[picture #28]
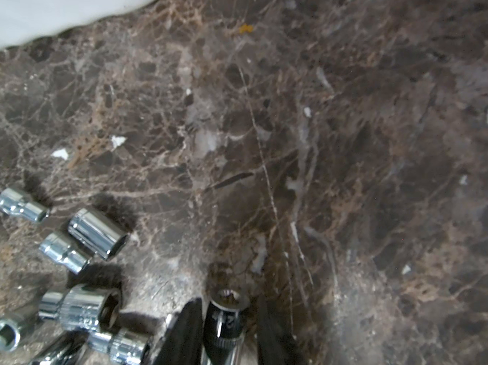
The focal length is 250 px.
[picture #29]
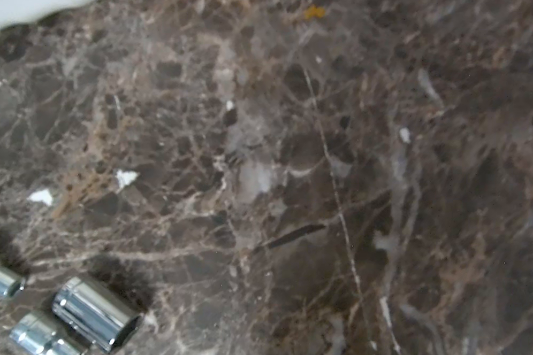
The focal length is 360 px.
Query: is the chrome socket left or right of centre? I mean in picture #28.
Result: Left.
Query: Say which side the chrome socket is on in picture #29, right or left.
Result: Left.
